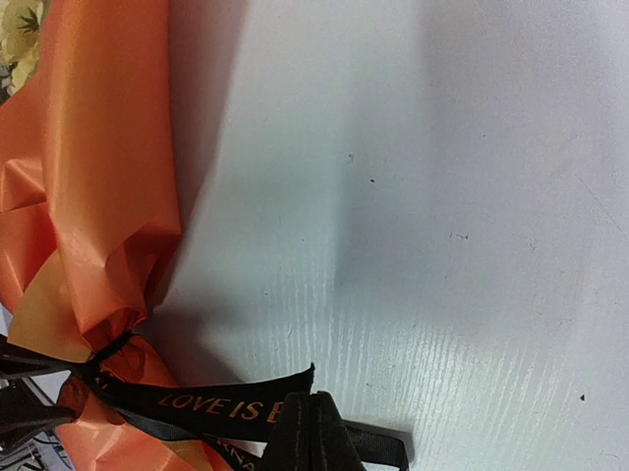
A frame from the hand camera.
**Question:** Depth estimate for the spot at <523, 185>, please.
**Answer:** Depth: 10.4 centimeters.

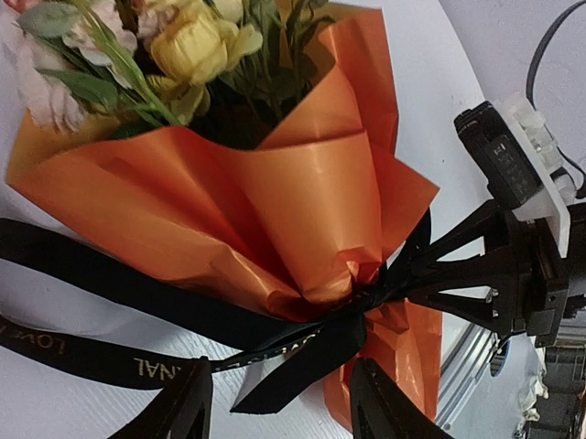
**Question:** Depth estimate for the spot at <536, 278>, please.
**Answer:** Depth: 13.3 centimeters.

